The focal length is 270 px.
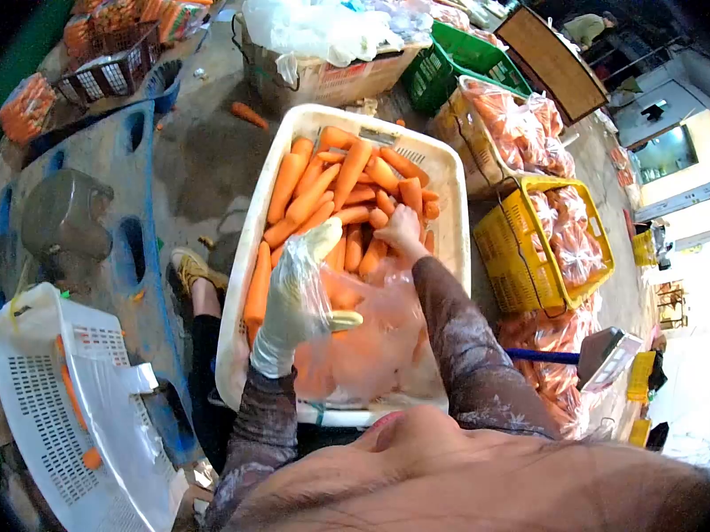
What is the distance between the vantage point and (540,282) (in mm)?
741

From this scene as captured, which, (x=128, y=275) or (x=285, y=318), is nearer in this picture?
(x=285, y=318)

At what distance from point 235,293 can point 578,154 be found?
279.8 centimetres

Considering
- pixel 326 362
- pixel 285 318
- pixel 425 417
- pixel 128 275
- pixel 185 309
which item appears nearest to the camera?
pixel 425 417

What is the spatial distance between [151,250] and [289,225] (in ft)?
1.317

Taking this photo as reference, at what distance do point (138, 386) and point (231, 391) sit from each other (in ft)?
1.062

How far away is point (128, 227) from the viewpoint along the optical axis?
1.829 ft

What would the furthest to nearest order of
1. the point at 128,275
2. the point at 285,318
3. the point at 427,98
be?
the point at 427,98 > the point at 128,275 > the point at 285,318

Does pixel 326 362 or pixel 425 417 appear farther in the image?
pixel 326 362

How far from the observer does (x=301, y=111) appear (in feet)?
1.825

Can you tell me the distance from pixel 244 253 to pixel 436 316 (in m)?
0.343

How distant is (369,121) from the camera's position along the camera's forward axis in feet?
2.029

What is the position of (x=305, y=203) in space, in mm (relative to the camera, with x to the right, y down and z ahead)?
(-110, -138, 587)

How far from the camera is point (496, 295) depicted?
0.966 m

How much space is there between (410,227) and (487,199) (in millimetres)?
476

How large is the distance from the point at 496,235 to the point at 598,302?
653 millimetres

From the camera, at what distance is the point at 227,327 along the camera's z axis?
1.325ft

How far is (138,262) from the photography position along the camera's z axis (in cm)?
55.8

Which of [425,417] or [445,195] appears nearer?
[425,417]

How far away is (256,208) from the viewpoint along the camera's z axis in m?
0.472

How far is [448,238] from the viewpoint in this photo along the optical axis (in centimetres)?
64.5

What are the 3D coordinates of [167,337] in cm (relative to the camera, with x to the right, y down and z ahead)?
(-46.4, 17.4, 54.1)

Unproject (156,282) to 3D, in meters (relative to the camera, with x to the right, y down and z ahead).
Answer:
(-0.516, 0.037, 0.571)
